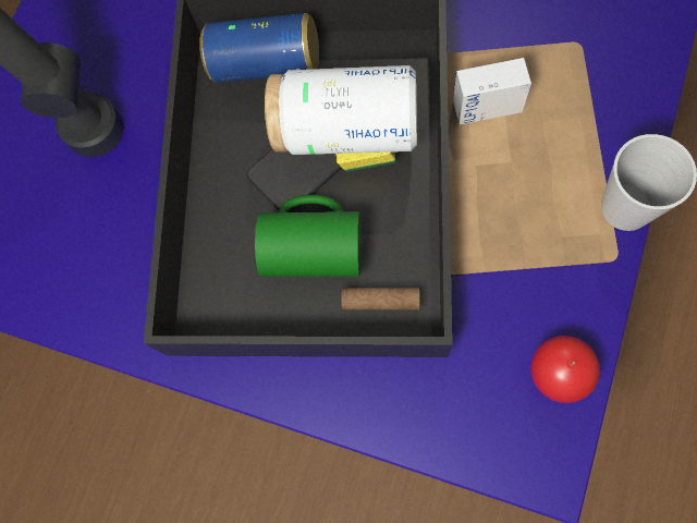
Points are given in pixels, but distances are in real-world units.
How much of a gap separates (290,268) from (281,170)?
136 millimetres

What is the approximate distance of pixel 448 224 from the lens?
74.6 centimetres

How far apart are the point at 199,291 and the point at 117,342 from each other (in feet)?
0.34

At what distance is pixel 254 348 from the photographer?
0.75 metres

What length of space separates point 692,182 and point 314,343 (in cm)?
39.6

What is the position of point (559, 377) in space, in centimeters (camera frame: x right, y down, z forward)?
(20.2, 11.1, 71.3)

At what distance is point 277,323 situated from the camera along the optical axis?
0.81 m

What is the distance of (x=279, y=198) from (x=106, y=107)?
226mm

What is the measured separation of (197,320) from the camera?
2.665ft

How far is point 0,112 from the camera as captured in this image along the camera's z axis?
0.91 m

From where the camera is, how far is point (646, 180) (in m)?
0.80

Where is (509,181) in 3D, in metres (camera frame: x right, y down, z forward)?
(0.179, -0.089, 0.832)

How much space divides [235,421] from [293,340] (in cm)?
99.3

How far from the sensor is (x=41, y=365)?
1728mm

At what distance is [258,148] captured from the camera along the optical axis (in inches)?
34.04

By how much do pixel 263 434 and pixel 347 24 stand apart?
102.3cm

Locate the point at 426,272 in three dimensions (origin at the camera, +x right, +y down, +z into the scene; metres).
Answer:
(0.084, 0.012, 0.808)

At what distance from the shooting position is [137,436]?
166.6cm

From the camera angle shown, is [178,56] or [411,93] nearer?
[411,93]
